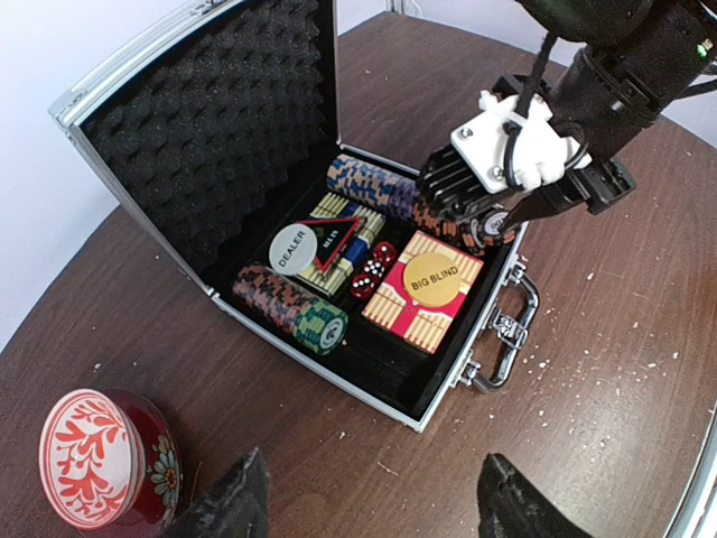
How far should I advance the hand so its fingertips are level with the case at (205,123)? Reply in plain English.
I'd say 17.6 cm.
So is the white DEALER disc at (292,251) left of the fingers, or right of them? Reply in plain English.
Going by the photo, left.
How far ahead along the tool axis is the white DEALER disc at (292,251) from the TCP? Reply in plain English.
Looks like 23.6 cm.
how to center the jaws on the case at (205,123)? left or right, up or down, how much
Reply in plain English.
About 10.9 cm left and 9.0 cm up.
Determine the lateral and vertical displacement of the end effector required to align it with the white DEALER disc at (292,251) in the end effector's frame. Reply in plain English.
Move the gripper 6.8 cm left and 2.2 cm down.
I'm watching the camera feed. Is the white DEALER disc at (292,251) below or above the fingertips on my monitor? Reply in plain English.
In the photo, the white DEALER disc at (292,251) is above the fingertips.
